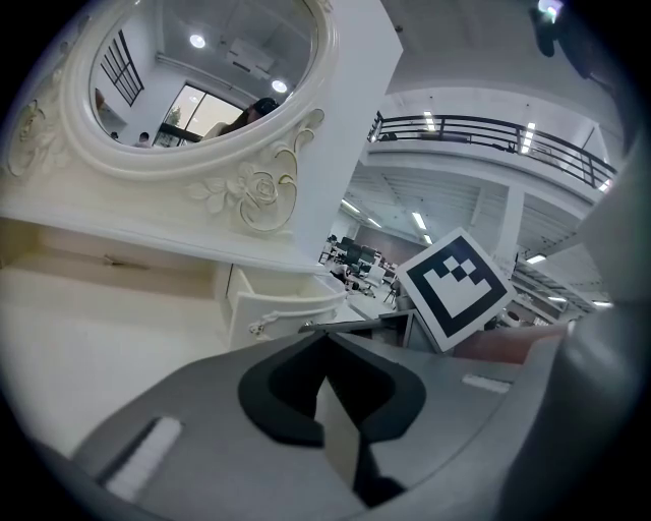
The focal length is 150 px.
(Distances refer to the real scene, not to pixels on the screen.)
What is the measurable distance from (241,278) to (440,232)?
521.3 centimetres

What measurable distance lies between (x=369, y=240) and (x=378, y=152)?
3098 mm

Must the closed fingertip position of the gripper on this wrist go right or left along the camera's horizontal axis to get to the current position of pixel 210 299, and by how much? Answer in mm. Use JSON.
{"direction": "left", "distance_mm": 188}

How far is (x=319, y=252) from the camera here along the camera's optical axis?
1.682ft

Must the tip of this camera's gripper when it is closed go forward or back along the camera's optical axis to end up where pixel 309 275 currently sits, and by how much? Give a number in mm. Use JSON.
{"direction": "forward", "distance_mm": 186}

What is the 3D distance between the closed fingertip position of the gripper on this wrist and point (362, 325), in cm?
2.7

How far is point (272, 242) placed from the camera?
337mm

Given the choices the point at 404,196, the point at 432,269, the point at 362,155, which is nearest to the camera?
the point at 432,269

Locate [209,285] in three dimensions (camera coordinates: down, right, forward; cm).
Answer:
(4.8, -20.2, 22.9)

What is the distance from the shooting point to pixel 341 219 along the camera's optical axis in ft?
15.83

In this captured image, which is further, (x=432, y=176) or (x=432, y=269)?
(x=432, y=176)

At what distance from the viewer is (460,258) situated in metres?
0.08

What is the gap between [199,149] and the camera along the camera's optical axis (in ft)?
0.56

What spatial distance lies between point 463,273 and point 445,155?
2830mm

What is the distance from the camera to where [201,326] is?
15.8cm

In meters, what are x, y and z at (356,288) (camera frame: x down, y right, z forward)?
(0.771, 0.810, 3.782)

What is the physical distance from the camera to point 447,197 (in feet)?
8.55

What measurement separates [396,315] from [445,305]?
0.03 metres

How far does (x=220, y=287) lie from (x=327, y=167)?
395 mm

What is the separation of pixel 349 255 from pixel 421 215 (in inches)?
98.22

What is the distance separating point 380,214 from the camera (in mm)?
4851

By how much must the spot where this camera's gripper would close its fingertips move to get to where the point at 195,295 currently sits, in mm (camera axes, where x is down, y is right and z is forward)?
(5, -209, 84)

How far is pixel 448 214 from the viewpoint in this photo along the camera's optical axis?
3.15 metres

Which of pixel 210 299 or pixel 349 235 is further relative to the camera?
pixel 349 235

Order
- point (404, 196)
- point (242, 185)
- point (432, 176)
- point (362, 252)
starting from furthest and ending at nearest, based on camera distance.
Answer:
point (362, 252)
point (404, 196)
point (432, 176)
point (242, 185)

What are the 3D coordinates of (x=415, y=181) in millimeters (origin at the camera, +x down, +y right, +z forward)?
(-1559, 1852, 2661)

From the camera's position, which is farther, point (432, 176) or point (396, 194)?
point (396, 194)
